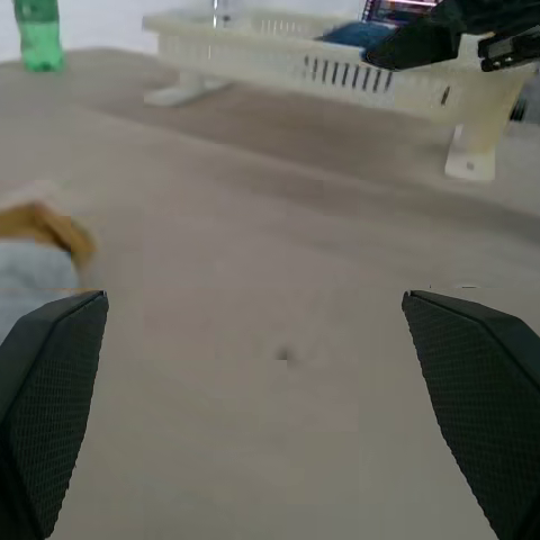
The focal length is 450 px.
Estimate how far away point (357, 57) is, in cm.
36.3
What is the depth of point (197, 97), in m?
0.568
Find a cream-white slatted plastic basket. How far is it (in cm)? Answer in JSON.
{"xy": [435, 96], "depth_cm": 35.6}
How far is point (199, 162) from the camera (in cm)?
39.7
